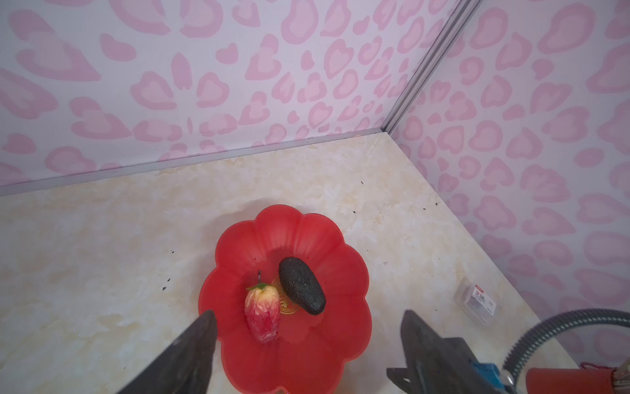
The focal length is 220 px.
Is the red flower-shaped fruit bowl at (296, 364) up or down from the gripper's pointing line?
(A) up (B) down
B
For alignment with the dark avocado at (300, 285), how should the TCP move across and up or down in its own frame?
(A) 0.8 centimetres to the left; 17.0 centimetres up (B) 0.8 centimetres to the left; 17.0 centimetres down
B
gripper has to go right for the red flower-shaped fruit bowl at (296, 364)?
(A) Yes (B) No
B
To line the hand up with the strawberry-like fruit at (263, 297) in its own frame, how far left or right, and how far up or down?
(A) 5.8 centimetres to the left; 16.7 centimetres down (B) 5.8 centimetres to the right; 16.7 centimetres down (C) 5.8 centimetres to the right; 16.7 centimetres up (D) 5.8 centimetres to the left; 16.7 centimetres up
A
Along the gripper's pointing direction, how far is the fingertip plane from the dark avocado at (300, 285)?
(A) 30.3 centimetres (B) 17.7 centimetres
B
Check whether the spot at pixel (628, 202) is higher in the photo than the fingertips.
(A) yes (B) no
A
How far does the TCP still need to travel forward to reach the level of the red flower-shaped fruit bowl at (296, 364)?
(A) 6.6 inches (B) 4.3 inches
B
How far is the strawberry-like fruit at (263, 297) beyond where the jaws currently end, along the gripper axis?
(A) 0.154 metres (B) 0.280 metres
A
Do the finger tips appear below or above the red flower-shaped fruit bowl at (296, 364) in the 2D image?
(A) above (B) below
A
